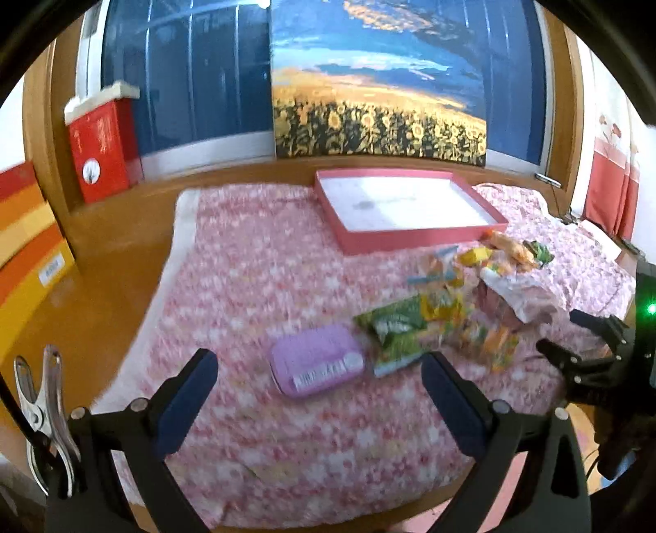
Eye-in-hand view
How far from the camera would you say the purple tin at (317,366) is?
0.144 m
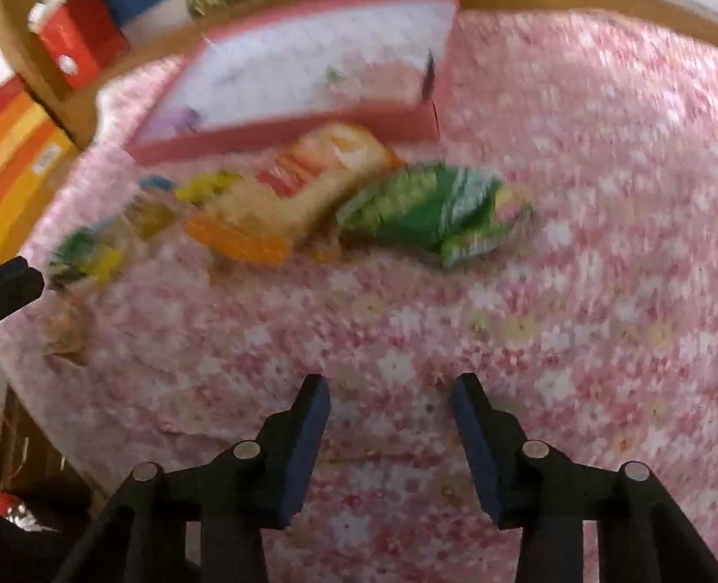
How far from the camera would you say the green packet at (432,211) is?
0.126 m
